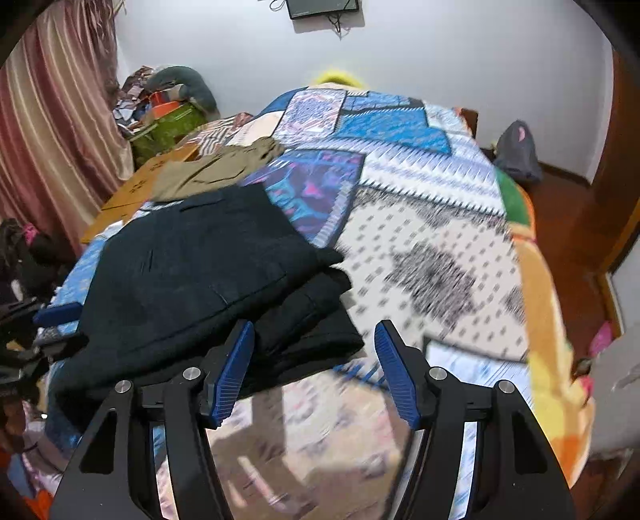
Query: what depth is the point at x=355, y=142 at
a) 14.8 inches b) 29.4 inches c) 3.8 inches d) 7.5 inches
Result: a) 14.8 inches
Query: What distance is the point at x=514, y=177 from the camera at?
a) 62.3 inches b) 39.6 inches c) 16.0 inches d) 25.2 inches
Result: b) 39.6 inches
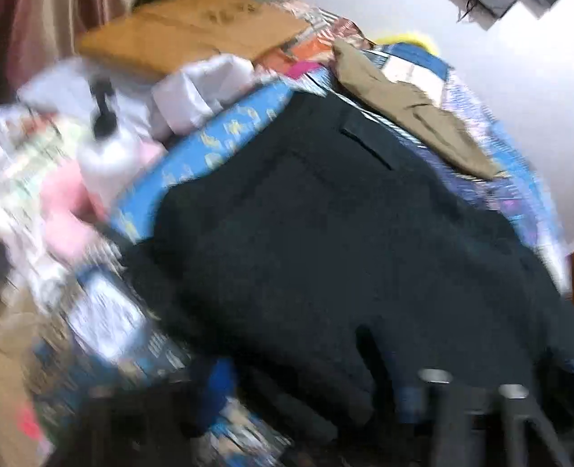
Query: what depth is the point at x=409, y=199 at
a) 11.5 inches b) 20.0 inches c) 34.7 inches d) 6.6 inches
Result: d) 6.6 inches
Query: What distance is the point at x=508, y=150 from the camera at?
a) 13.0 inches b) 7.3 inches c) 4.1 inches d) 23.3 inches
Result: d) 23.3 inches
